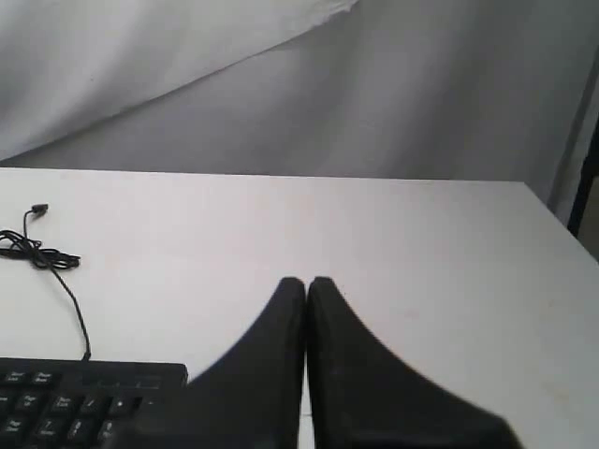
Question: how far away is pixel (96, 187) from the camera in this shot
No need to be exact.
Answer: approx. 64 cm

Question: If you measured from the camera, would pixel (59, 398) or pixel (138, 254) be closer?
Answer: pixel (59, 398)

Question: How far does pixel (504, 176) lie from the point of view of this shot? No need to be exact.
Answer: approx. 93 cm

